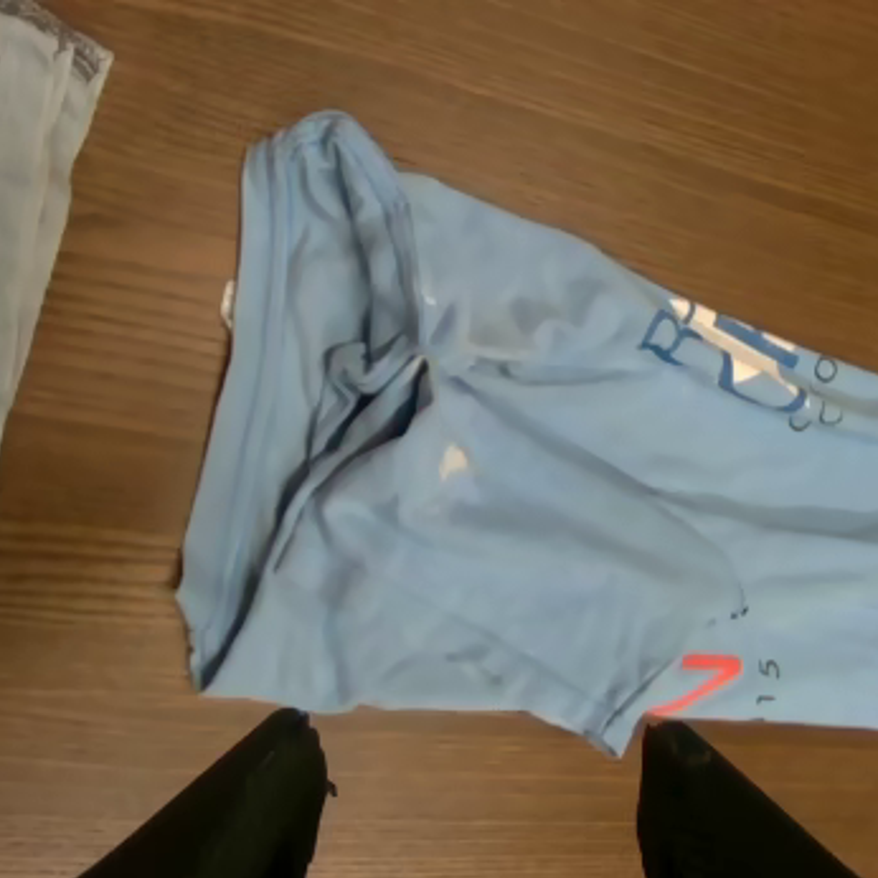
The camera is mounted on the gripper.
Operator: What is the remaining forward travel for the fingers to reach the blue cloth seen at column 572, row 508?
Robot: roughly 27.5cm
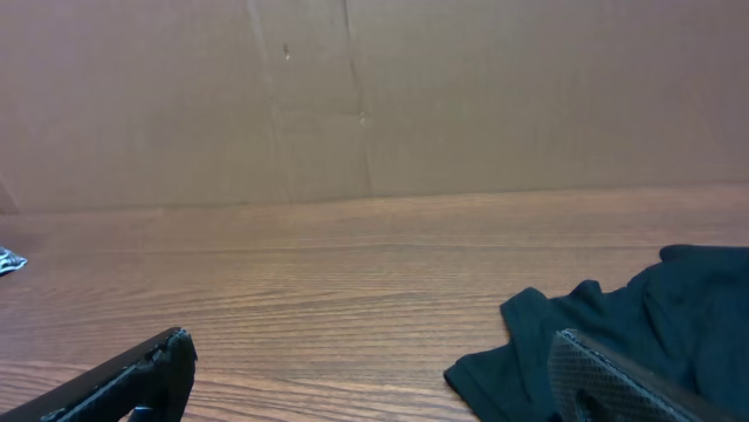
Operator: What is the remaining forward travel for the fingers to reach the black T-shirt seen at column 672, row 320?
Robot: roughly 17.2cm
